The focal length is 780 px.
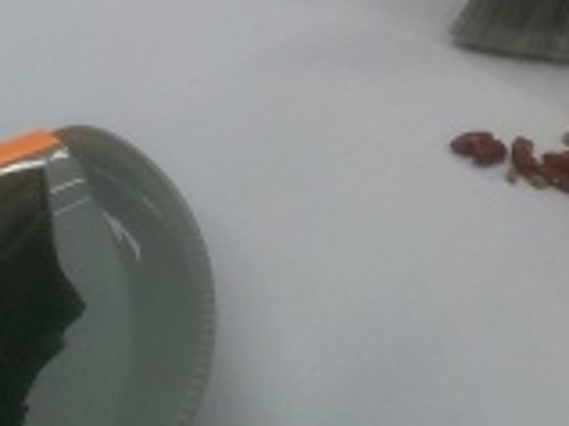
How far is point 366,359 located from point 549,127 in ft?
0.447

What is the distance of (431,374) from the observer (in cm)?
20.8

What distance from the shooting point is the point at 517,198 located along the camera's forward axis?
10.29 inches

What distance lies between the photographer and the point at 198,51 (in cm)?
31.6

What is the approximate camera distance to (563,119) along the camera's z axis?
298 millimetres

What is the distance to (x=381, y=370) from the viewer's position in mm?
207

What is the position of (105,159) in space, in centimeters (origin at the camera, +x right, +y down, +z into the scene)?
(-5.3, -1.6, 23.4)

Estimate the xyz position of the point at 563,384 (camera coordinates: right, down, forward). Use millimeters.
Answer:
(75, 46, 207)

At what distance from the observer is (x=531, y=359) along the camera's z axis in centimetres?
21.3

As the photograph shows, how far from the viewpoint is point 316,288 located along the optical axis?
22.7cm

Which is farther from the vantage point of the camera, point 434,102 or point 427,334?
point 434,102

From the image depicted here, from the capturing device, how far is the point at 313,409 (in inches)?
7.77

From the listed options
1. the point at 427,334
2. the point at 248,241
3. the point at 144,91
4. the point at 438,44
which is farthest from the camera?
the point at 438,44

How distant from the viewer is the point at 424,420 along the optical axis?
0.197m

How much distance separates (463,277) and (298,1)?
0.174 metres

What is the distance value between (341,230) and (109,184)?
7.2 cm

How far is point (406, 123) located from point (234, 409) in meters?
0.137

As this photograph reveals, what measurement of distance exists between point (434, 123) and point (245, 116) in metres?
0.072

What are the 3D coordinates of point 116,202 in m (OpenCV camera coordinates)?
(-0.049, -0.004, 0.231)

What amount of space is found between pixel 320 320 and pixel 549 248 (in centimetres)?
8.1

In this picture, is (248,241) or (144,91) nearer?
(248,241)

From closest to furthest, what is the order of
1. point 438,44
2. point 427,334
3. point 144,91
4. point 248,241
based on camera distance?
1. point 427,334
2. point 248,241
3. point 144,91
4. point 438,44

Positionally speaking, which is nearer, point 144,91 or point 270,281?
point 270,281
